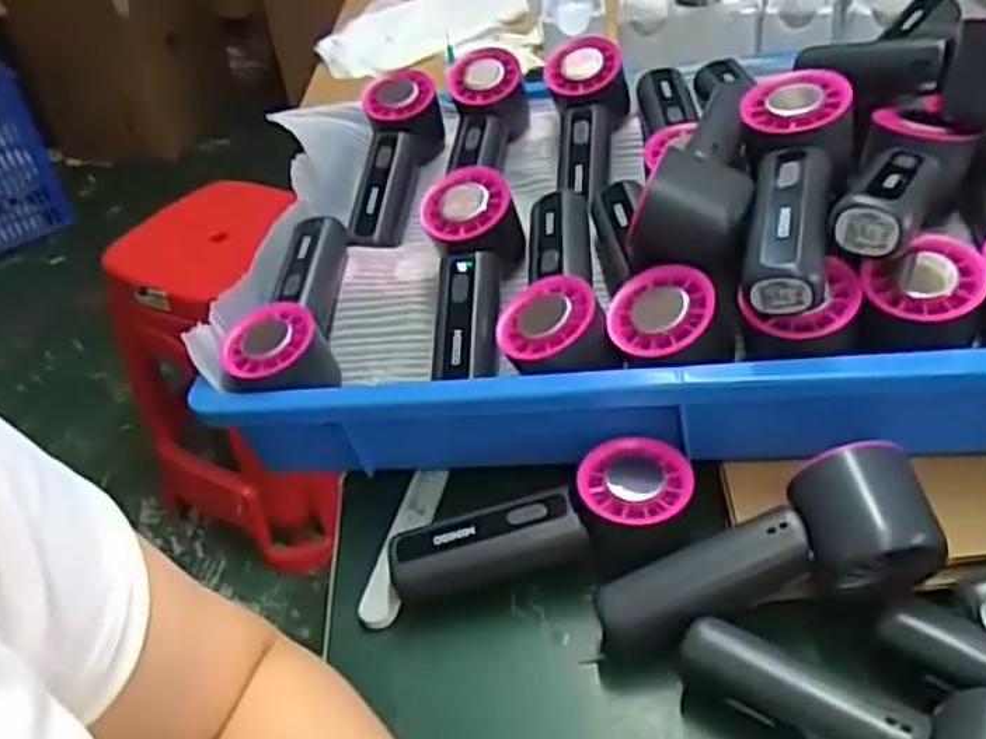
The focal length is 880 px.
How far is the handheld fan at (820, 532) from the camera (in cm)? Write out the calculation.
Endpoints: (595, 598), (938, 519)
Physical size ~ 16.5 cm
Apparent size = sqrt((938 - 595)**2 + (598 - 519)**2) = 352 px
Depth = focal length * physical size / apparent size = 880 * 16.5 / 352 = 41.2 cm
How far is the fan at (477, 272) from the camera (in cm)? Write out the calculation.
Endpoints: (467, 167), (485, 377)
Physical size ~ 13.0 cm
Apparent size = sqrt((485 - 467)**2 + (377 - 167)**2) = 211 px
Depth = focal length * physical size / apparent size = 880 * 13.0 / 211 = 54.2 cm
